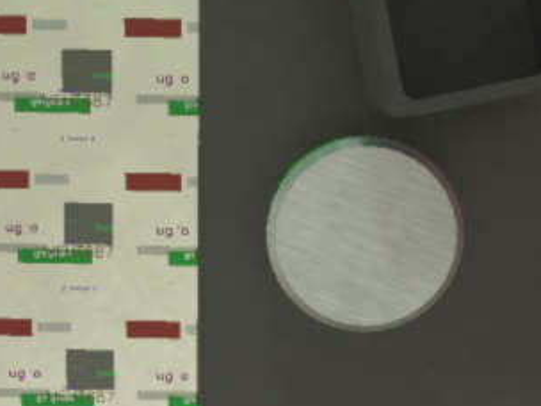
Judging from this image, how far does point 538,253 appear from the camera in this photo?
31.2 cm

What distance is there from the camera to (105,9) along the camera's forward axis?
30.7 centimetres

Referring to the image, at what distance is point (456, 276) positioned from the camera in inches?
12.39

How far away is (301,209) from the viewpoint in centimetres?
27.9

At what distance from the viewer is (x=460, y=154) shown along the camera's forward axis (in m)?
0.308

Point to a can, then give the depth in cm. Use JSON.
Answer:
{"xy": [365, 234], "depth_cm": 27.9}

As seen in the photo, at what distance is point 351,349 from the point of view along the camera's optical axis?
1.054 feet

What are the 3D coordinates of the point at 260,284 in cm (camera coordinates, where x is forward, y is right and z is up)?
(31.9, -0.4, -3.9)

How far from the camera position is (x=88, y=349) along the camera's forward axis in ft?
1.071

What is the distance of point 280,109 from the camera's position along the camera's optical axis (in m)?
0.309
